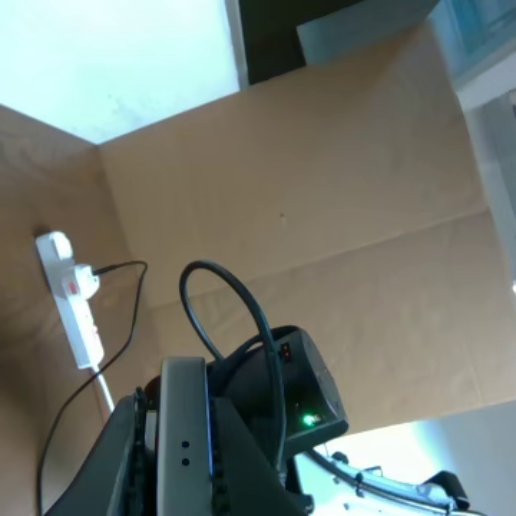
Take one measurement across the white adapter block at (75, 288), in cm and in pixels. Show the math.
Real size ≈ 21.1 cm
Opposite edges: (55, 232), (101, 360)
Apparent size = √((101 − 55)² + (360 − 232)²) = 136 px
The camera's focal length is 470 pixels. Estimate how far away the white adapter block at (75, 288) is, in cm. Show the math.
Depth = focal length × real size / apparent size = 470 × 21.1 / 136 = 72.9 cm
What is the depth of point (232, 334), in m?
1.10
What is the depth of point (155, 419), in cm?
8.4
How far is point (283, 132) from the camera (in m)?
1.04
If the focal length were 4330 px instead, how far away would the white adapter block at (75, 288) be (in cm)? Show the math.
Depth = focal length × real size / apparent size = 4330 × 21.1 / 136 = 671.8 cm
